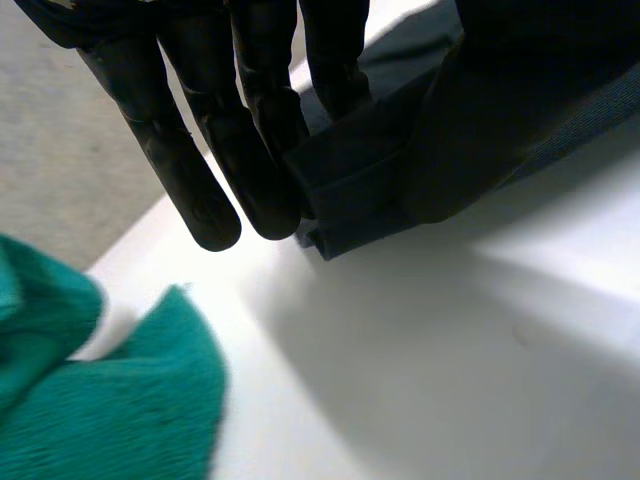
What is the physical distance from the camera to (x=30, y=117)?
457 mm

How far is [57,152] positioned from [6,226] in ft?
0.356

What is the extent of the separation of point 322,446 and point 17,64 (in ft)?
1.696

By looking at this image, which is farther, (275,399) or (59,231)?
(59,231)

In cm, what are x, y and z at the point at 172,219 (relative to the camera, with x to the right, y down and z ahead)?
(-18.2, -2.9, 47.9)

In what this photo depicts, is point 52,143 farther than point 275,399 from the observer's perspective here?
Yes

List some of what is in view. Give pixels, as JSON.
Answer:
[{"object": "hem", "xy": [355, 205]}]

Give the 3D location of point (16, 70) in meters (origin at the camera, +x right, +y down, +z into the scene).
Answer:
(-0.344, -0.196, 0.440)

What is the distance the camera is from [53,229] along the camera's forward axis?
49.6cm

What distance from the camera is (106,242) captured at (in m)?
0.529

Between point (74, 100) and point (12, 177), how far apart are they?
117 mm

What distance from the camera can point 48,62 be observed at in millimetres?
452

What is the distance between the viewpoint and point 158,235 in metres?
0.472

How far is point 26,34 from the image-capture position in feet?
1.433

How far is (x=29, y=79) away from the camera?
0.448 m

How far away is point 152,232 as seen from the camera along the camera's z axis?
488 millimetres

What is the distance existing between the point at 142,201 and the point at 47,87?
16.8 cm

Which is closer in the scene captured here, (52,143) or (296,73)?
(52,143)
